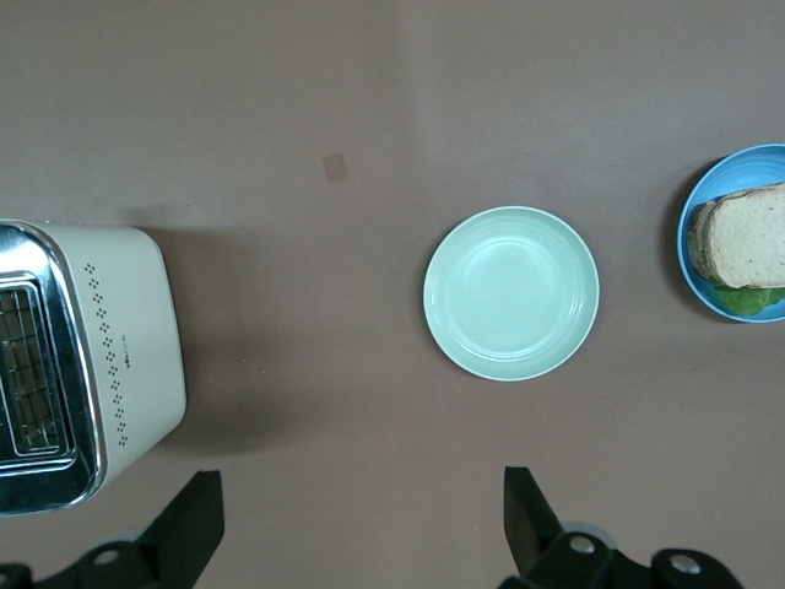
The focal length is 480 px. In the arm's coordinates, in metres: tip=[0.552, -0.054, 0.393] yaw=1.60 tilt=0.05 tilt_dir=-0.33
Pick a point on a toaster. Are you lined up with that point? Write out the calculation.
Toaster: at (91, 361)
Going straight down, the gripper lands at: (393, 307)
Error right in the image: about -0.250 m
Error up in the image: about -0.017 m
Image right, in the arm's axes = (cos(yaw), sin(yaw)) = (cos(1.60), sin(1.60)) = (-0.029, 1.000)
Image up, in the arm's axes = (-sin(yaw), cos(yaw)) = (-1.000, -0.029)
Move = error right * image right + error up * image up = -0.250 * (-0.029, 1.000) + (-0.017) * (-1.000, -0.029) = (0.024, -0.250) m
New position = tip + move = (0.552, -0.054) + (0.024, -0.250) = (0.576, -0.304) m
Length of the move = sqrt(0.024^2 + (-0.250)^2) = 0.251 m
Lined up (within 0.02 m)? 0.251 >= 0.02, so no
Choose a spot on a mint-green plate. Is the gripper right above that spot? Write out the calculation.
Mint-green plate: at (510, 297)
Going straight down, the gripper lands at: (393, 307)
Error right in the image: about 0.136 m
Error up in the image: about 0.010 m
Image right, in the arm's axes = (cos(yaw), sin(yaw)) = (cos(1.60), sin(1.60)) = (-0.029, 1.000)
Image up, in the arm's axes = (-sin(yaw), cos(yaw)) = (-1.000, -0.029)
Move = error right * image right + error up * image up = 0.136 * (-0.029, 1.000) + 0.010 * (-1.000, -0.029) = (-0.014, 0.136) m
New position = tip + move = (0.552, -0.054) + (-0.014, 0.136) = (0.538, 0.082) m
Length of the move = sqrt((-0.014)^2 + 0.136^2) = 0.137 m
Lined up (within 0.02 m)? 0.137 >= 0.02, so no
